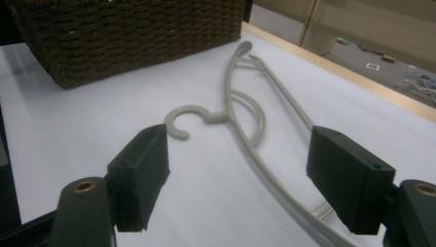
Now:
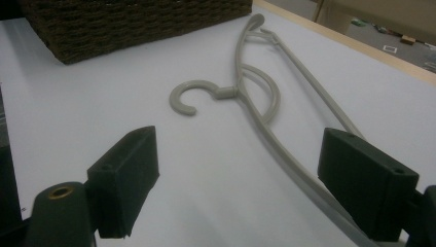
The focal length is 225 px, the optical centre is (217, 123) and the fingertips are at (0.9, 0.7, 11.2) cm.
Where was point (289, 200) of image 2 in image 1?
[273, 219]
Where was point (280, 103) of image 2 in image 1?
[266, 127]
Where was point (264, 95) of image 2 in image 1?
[252, 119]
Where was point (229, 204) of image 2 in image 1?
[220, 223]
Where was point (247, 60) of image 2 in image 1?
[236, 85]
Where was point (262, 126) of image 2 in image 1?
[250, 150]
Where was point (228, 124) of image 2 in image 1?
[219, 147]
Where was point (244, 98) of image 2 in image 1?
[233, 122]
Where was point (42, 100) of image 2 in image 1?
[42, 124]
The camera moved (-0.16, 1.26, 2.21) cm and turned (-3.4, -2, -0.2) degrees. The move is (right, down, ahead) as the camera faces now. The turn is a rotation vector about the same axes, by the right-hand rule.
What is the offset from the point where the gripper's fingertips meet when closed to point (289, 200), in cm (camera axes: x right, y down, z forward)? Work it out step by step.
Same point in image 1: (273, 219)
Lens distortion: small
With the camera's turn undone = (273, 219) rotated by (3.4, 2, 0.2) degrees = (280, 205)
Parallax in x = 280 - 289 = -9 px, too small to triangulate
Depth ≈ 19.5 cm
Right of the camera = (x - centre x) * depth / focal length = (289 - 217) * 19.5 / 225 = 6.2 cm
Down from the camera = (y - centre y) * depth / focal length = (200 - 123) * 19.5 / 225 = 6.7 cm
From the fingertips = (right, down, depth) - fingertips = (6.2, 6.7, 19.5) - (0.9, 0.7, 11.2) = (5.3, 6.0, 8.3) cm
Is that point where the fingertips would close? no
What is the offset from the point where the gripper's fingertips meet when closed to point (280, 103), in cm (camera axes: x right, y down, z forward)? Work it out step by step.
Same point in image 1: (266, 127)
Lens distortion: small
With the camera's turn undone = (266, 127) rotated by (3.4, 2, 0.2) degrees = (274, 114)
Parallax in y = 114 - 103 = 11 px
Pixels from centre = 114 - 123 = -9 px
Depth = (focal length * move down - pixels from centre * move ahead) / parallax = (225 * 1.26 - (-9) * 2.21) / 11 = (283.5 - (-19.89)) / 11 = 303.39 / 11 = 27.6 cm
Right of the camera = (x - centre x) * depth / focal length = (280 - 217) * 27.6 / 225 = 7.7 cm
Down from the camera = (y - centre y) * depth / focal length = (103 - 123) * 27.6 / 225 = -2.5 cm
From the fingertips = (right, down, depth) - fingertips = (7.7, -2.5, 27.6) - (0.9, 0.7, 11.2) = (6.8, -3.2, 16.4) cm
Is that point where the fingertips would close? no
